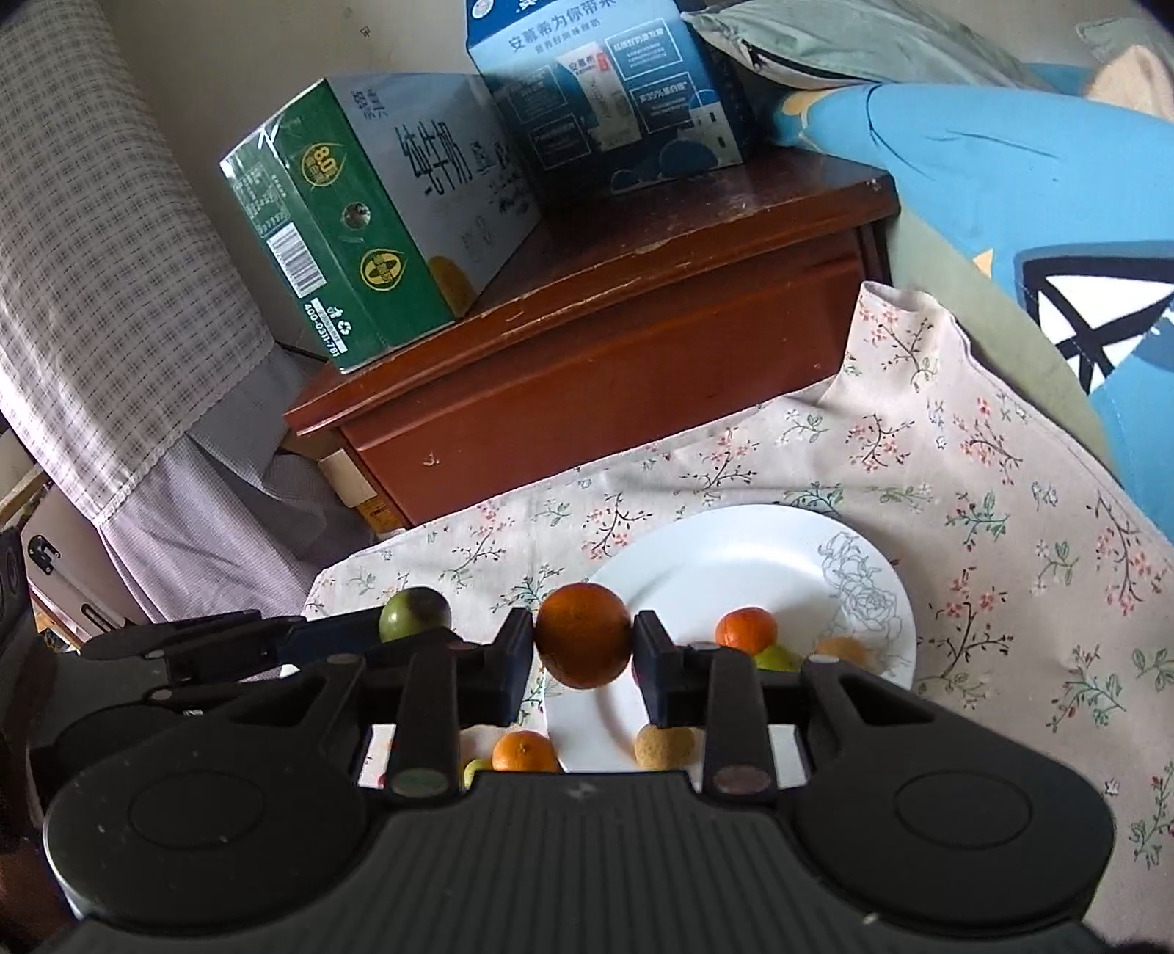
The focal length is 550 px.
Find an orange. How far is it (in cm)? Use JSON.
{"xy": [585, 624], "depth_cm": 13.9}
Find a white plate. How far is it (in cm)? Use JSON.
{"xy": [797, 564], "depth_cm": 30.1}
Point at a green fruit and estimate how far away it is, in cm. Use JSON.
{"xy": [413, 610], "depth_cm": 19.5}
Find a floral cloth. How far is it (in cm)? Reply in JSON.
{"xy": [1037, 581], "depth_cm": 21.1}
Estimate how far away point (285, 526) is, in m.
0.602
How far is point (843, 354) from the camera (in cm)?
37.5
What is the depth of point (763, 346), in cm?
37.5
